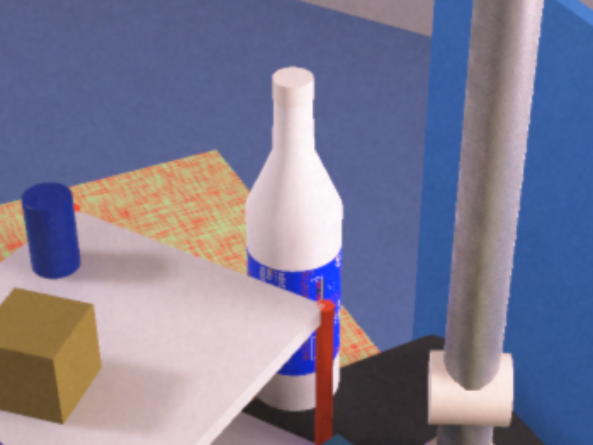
Which is further into the scene, the bottle at 296,231 or the surface at 378,338? Answer in a sentence.
Depth comparison of the bottle at 296,231 and the surface at 378,338: the farther is the surface at 378,338.

Tell me the distance from the viewpoint to the block at 38,355. Measure in millimeters. Answer in a sentence.
Looking through the camera, the block at 38,355 is about 826 mm away.

how far is the surface at 279,379 from the surface at 248,360 in real life
Measure in millimeters. Answer in a sentence.
A string stretched from the surface at 248,360 to the surface at 279,379 would measure 175 mm.

Tell me the distance from the camera to the surface at 279,379. Measure in millimeters. Answer in a sentence.
From where the picture was taken, the surface at 279,379 is about 1077 mm away.

Looking at this photo, would you say the surface at 408,386 is nearer to the camera than the surface at 33,328? Write 1 for yes and 0 for no.
0

Which is more close to camera, the surface at 349,374 or the surface at 109,211? Answer in a sentence.
When the surface at 349,374 and the surface at 109,211 are compared by distance to the camera, the closer is the surface at 349,374.

Based on this photo, what's the distance between the block at 38,355 and the surface at 378,338? Measure in millimeters. Answer in a sentence.
As the crow flies, the block at 38,355 to the surface at 378,338 is 1782 mm.

depth from camera for the surface at 248,360
Measure in millimeters. Answer in a sentence.
The distance from the camera to the surface at 248,360 is 906 mm.

